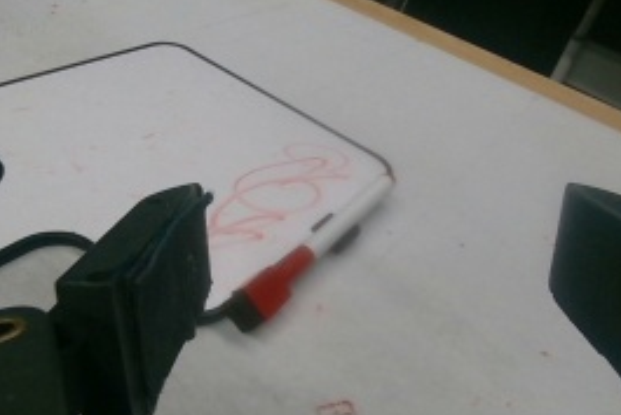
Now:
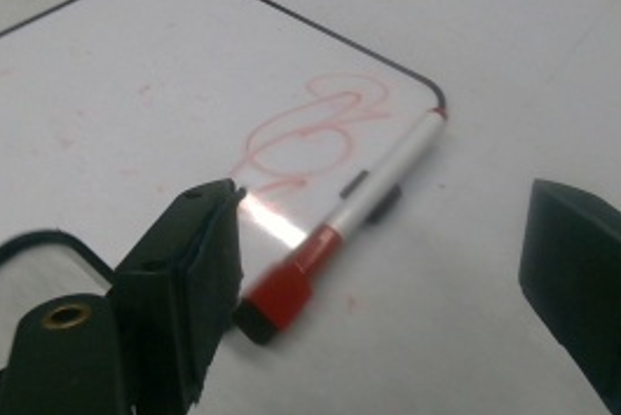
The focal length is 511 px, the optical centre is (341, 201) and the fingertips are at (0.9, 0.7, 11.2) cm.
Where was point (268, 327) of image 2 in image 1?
[256, 316]
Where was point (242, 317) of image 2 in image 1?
[233, 307]
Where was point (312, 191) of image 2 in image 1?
[289, 224]
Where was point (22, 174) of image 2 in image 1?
[40, 188]
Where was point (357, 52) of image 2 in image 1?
[323, 130]
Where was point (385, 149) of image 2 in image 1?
[347, 200]
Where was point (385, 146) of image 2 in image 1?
[346, 198]
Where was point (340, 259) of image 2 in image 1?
[310, 275]
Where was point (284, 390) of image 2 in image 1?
[265, 368]
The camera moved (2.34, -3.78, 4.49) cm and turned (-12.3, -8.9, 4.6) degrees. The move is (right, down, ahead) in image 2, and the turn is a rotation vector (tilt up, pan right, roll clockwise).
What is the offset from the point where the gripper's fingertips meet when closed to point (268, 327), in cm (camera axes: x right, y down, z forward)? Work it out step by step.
In image 1: (256, 316)
Lens distortion: small
Without the rotation = (256, 316) rotated by (12.3, 8.9, -4.6) degrees = (342, 207)
Shift in y = 207 − 327 = -120 px
Pixels from centre = 207 − 201 = 6 px
Depth = (focal length × move down − pixels from centre × move ahead) / shift = (511 × (-3.78) − 6 × 4.49) / (-120) = (-1931.58 − 26.94) / (-120) = -1958.52 / (-120) = 16.3 cm
Right of the camera = (x − centre x) × depth / focal length = (268 − 341) × 16.3 / 511 = -2.3 cm
Down from the camera = (y − centre y) × depth / focal length = (327 − 201) × 16.3 / 511 = 4.0 cm
Offset = (right, down, depth) − fingertips = (-2.3, 4.0, 16.3) − (0.9, 0.7, 11.2) = (-3.2, 3.3, 5.1) cm
Would the fingertips close on that exact spot? no
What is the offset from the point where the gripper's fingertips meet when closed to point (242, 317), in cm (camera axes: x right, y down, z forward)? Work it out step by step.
In image 1: (233, 307)
Lens distortion: small
Without the rotation = (233, 307) rotated by (12.3, 8.9, -4.6) degrees = (320, 200)
Shift in y = 200 − 317 = -117 px
Pixels from centre = 200 − 201 = -1 px
Depth = (focal length × move down − pixels from centre × move ahead) / shift = (511 × (-3.78) − (-1) × 4.49) / (-117) = (-1931.58 − (-4.49)) / (-117) = -1927.09 / (-117) = 16.5 cm
Right of the camera = (x − centre x) × depth / focal length = (242 − 341) × 16.5 / 511 = -3.2 cm
Down from the camera = (y − centre y) × depth / focal length = (317 − 201) × 16.5 / 511 = 3.7 cm
Offset = (right, down, depth) − fingertips = (-3.2, 3.7, 16.5) − (0.9, 0.7, 11.2) = (-4.1, 3.0, 5.3) cm
Would the fingertips close on that exact spot? no
